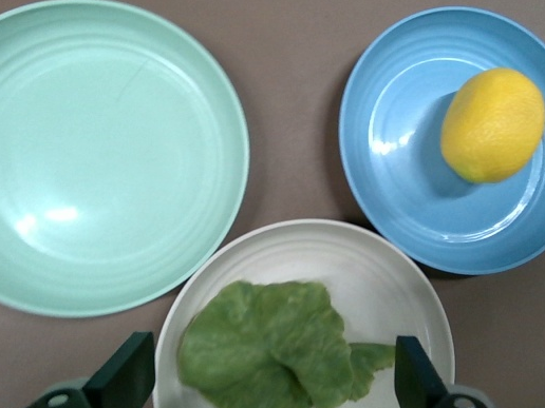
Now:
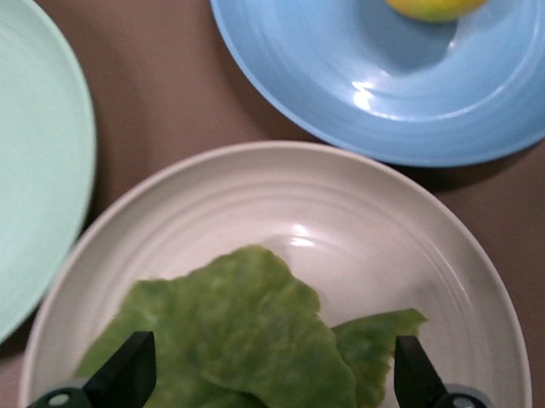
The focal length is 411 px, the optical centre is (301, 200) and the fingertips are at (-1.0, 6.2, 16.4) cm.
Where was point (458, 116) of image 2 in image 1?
[457, 237]
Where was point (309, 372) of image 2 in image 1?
[331, 367]
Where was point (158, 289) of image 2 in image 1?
[248, 289]
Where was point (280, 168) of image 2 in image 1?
[346, 238]
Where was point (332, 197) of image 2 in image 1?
[369, 264]
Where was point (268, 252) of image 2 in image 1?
[325, 288]
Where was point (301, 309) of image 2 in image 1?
[333, 327]
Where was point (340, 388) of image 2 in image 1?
[344, 381]
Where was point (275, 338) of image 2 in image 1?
[315, 341]
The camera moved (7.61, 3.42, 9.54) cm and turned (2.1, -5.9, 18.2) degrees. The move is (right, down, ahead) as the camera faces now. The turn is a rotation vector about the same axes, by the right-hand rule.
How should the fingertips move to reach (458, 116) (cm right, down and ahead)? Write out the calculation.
In image 1: (457, 237)
Lens distortion: small
Without the rotation = (457, 237) rotated by (-2.1, 5.9, -18.2) degrees = (514, 194)
Parallax in y = 194 − 116 = 78 px
Pixels from centre = 194 − 200 = -6 px
Depth = (focal length × move down − pixels from centre × move ahead) ÷ parallax = (411 × 3.42 − (-6) × 9.54) ÷ 78 = (1405.62 − (-57.24)) ÷ 78 = 1462.86 ÷ 78 = 18.8 cm
Right of the camera = (x − centre x) × depth ÷ focal length = (458 − 301) × 18.8 ÷ 411 = 7.2 cm
Down from the camera = (y − centre y) × depth ÷ focal length = (116 − 200) × 18.8 ÷ 411 = -3.8 cm
From the fingertips = (right, down, depth) − fingertips = (7.2, -3.8, 18.8) − (-1.0, 6.2, 16.4) = (8.2, -10.0, 2.4) cm
Would closing now pinch that exact spot? no
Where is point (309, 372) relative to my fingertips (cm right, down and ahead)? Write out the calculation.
In image 1: (331, 367)
Lens distortion: small
Without the rotation = (331, 367) rotated by (-2.1, 5.9, -18.2) degrees = (429, 363)
Parallax in x = 429 − 309 = 120 px
Pixels from centre = 429 − 301 = 128 px
Depth = (focal length × move right − pixels from centre × move ahead) ÷ parallax = (411 × 7.61 − 128 × 9.54) ÷ 120 = (3127.71 − 1221.12) ÷ 120 = 1906.59 ÷ 120 = 15.9 cm
Right of the camera = (x − centre x) × depth ÷ focal length = (309 − 301) × 15.9 ÷ 411 = 0.3 cm
Down from the camera = (y − centre y) × depth ÷ focal length = (372 − 200) × 15.9 ÷ 411 = 6.7 cm
From the fingertips = (right, down, depth) − fingertips = (0.3, 6.7, 15.9) − (-1.0, 6.2, 16.4) = (1.3, 0.5, -0.5) cm
Would closing now pinch that exact spot? yes
